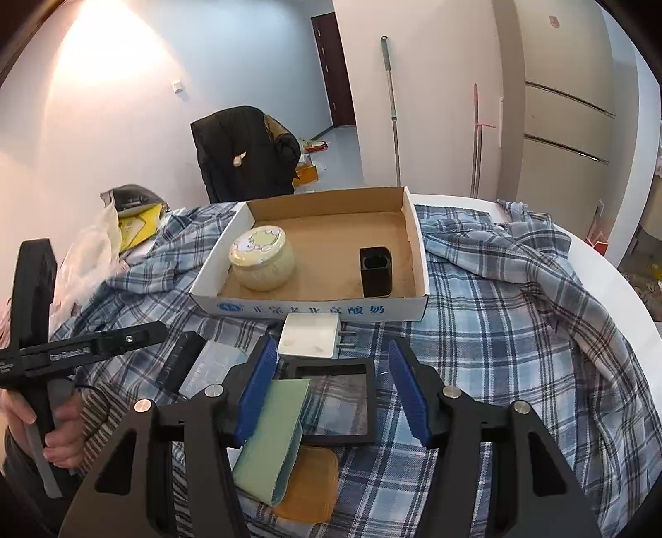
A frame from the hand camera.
Seen from the camera, of the round cream tin and the box at column 327, row 226 the further one is the box.
As the crow flies, the round cream tin at column 260, row 255 to the box at column 327, row 226 is 4.8 in.
The round cream tin is roughly 2.6 in across.
